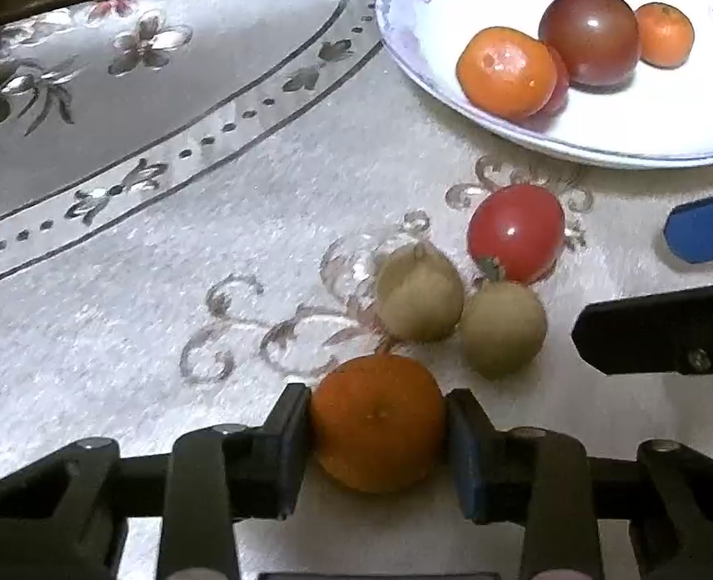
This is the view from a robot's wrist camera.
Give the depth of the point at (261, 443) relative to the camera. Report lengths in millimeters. 110 mm
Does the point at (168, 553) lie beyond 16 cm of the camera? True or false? false
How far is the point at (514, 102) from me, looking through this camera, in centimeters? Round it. 18 cm
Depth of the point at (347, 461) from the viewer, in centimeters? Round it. 13 cm
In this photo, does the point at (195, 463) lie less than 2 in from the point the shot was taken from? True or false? false
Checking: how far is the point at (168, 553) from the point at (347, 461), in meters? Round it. 0.07 m
